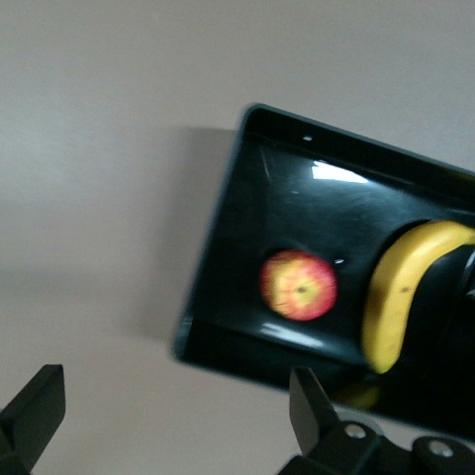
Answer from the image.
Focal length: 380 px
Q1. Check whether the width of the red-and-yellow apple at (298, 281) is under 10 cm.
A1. Yes

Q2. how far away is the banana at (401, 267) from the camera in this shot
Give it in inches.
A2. Approximately 15.8 in.

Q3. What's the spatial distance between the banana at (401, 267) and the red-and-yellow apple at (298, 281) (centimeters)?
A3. 11.9 cm or so.

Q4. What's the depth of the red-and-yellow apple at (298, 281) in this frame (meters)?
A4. 0.376 m, roughly.

